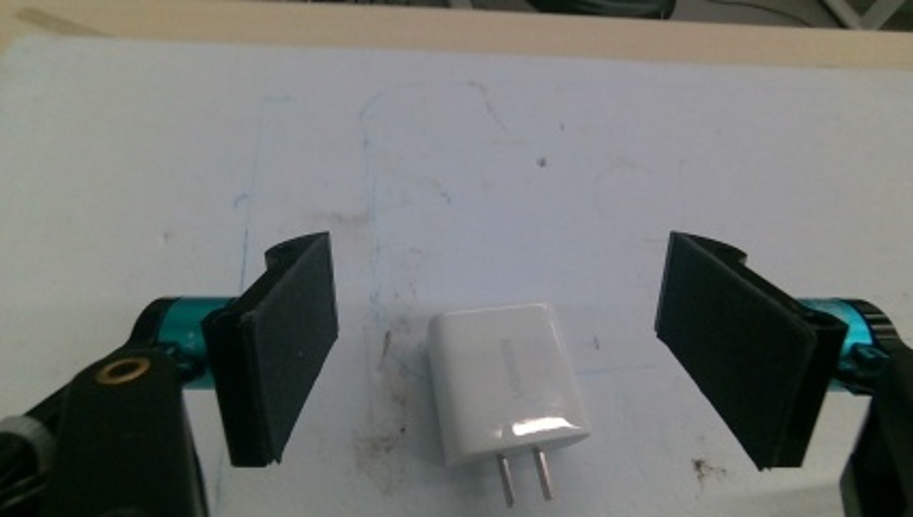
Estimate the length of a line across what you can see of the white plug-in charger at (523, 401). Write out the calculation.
Real size: about 4.8 cm
Opposite edges: (437, 416), (579, 392)
Size in the image = sqrt((579 - 437)^2 + (416 - 392)^2) = 144 px
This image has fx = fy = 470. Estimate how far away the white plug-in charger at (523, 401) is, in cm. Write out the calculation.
Distance = focal length * real size / size in the image = 470 * 4.8 / 144 = 15.7 cm
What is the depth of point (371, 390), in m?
0.174
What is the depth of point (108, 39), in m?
0.257
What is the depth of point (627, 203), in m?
0.242
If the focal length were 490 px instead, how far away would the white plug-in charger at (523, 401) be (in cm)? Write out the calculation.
Distance = focal length * real size / size in the image = 490 * 4.8 / 144 = 16.3 cm
